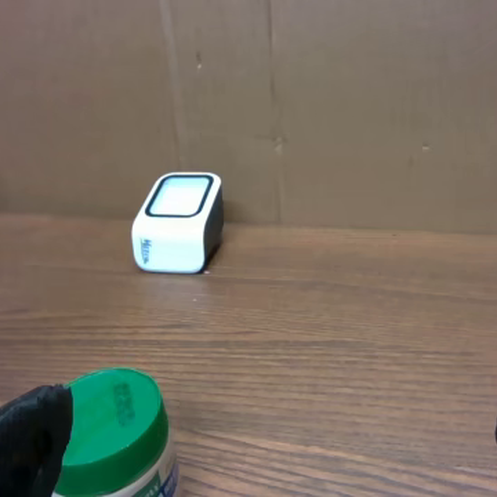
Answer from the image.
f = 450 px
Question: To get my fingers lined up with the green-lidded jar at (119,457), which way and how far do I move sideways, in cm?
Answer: Left 8.0cm

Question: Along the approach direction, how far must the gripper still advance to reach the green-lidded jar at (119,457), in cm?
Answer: 7.9cm

